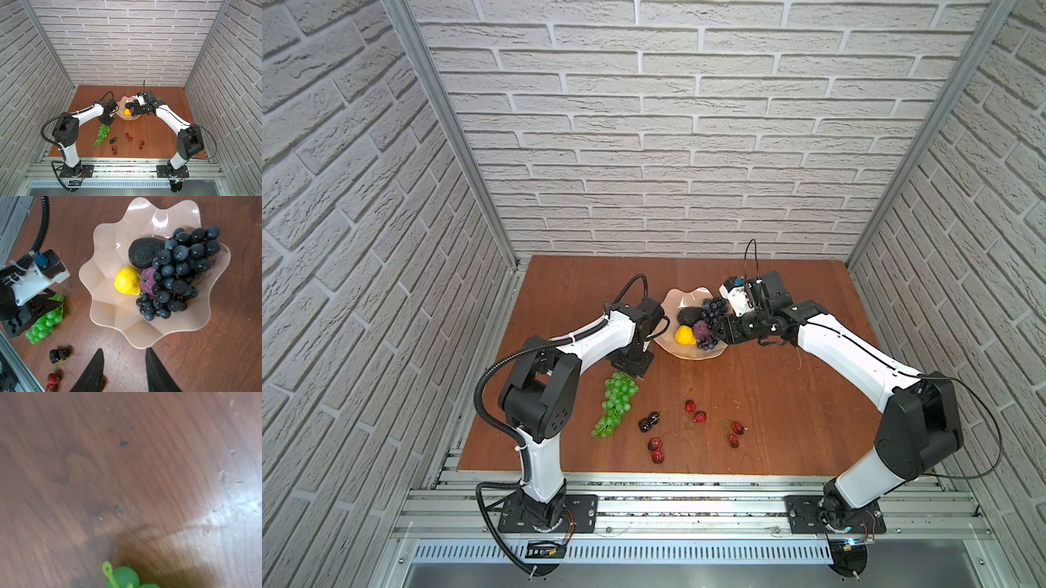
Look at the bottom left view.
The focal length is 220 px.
Operator: Can you tell how far the spot at pixel <147, 532> is from the camera? Report lengths in cm. A rough figure will do. Say it as you would aloud.
Robot: twelve centimetres
Operator: How far is the spot at pixel <223, 542> from where the picture was taken? Report lengths in cm. A rough figure will do. Say it as you would aloud.
Robot: eleven centimetres
Operator: For the spot at pixel <212, 475> and the spot at pixel <181, 584>, which is farther from the camera?
Robot: the spot at pixel <181, 584>
Operator: At what distance from the camera does the spot at pixel <48, 457> appear? Report lengths in cm. A rough figure will do. Say it as you would aloud.
Robot: twelve centimetres
Operator: Measure the spot at pixel <31, 404> to the spot at pixel <181, 584>, straight line. Report lengths in cm. A rough figure will do. Say it as you would aloud.
Robot: twelve centimetres
Operator: Quick one: depth of the spot at pixel <31, 404>? Report lengths in cm. A rough figure will do. Say it as you would aloud.
Robot: eleven centimetres
Operator: Quick one: depth of the spot at pixel <208, 507>? Report lengths in cm. A rough figure will do. Say it as you would aloud.
Robot: eleven centimetres
